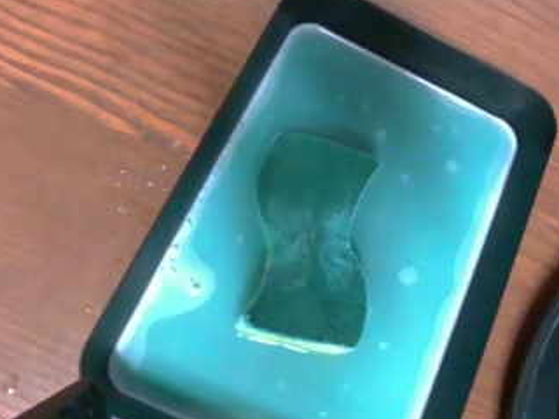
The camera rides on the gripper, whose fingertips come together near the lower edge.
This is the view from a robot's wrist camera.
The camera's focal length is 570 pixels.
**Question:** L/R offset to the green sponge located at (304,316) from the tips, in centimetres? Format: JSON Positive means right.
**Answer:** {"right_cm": -1.5}

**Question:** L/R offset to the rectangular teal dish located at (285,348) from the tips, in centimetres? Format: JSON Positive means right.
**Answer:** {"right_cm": -2.7}

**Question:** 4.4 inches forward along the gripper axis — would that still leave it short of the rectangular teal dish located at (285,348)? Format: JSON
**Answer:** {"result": true}

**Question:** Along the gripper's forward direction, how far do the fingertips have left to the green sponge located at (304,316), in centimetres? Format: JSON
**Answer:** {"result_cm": 17.3}

